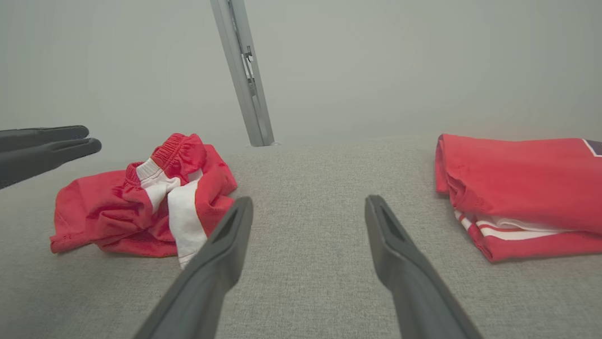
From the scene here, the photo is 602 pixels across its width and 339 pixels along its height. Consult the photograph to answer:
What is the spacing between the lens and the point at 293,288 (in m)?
0.202

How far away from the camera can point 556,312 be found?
0.161 m

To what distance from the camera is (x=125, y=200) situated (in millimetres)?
246

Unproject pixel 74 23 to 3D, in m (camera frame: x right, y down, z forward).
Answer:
(-0.577, -0.373, 0.706)

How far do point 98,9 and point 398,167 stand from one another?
806mm

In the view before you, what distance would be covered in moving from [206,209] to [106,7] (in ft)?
2.418

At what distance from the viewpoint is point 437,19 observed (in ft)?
1.953

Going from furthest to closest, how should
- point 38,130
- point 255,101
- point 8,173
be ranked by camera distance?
point 255,101
point 38,130
point 8,173

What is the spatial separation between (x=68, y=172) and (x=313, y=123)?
54.2cm

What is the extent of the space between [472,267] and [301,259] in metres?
0.128

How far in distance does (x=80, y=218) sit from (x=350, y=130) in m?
0.608

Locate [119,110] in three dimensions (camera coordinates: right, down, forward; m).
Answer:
(-0.530, -0.172, 0.816)

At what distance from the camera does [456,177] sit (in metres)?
0.248

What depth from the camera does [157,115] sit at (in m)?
0.806

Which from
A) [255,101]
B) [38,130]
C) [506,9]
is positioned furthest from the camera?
[255,101]

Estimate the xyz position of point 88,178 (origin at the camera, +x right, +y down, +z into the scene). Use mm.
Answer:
(-268, 12, 349)

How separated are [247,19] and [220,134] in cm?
30.8

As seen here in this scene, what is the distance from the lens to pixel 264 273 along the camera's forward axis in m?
0.217

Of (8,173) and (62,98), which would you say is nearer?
(8,173)

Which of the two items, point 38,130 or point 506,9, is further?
point 506,9

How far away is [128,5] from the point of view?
0.670 meters

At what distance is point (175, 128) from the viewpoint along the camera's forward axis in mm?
813

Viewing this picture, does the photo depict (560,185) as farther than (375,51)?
No
